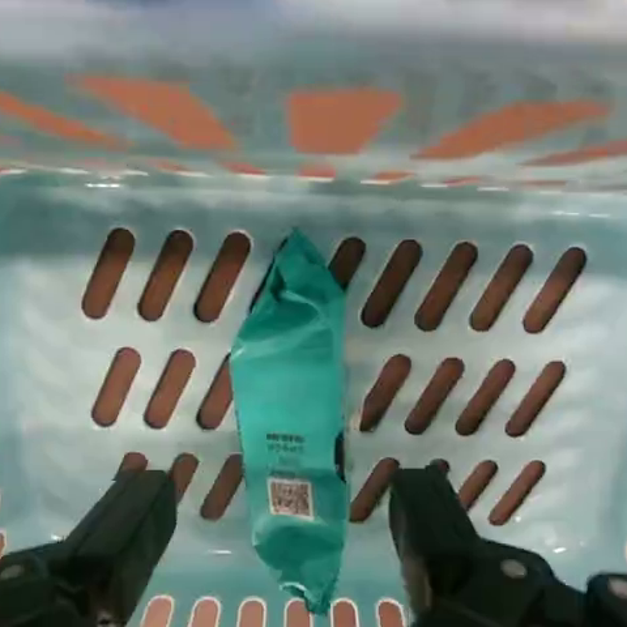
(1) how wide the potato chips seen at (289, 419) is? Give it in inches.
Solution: Roughly 1.4 inches.
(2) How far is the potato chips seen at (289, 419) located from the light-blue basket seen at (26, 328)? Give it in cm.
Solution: Roughly 11.5 centimetres.
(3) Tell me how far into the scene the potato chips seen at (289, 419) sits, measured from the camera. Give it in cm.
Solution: Roughly 16.3 centimetres.
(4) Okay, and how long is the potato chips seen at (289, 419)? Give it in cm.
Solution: Roughly 12.8 centimetres.
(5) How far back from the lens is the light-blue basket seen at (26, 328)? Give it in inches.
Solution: Roughly 7.8 inches.
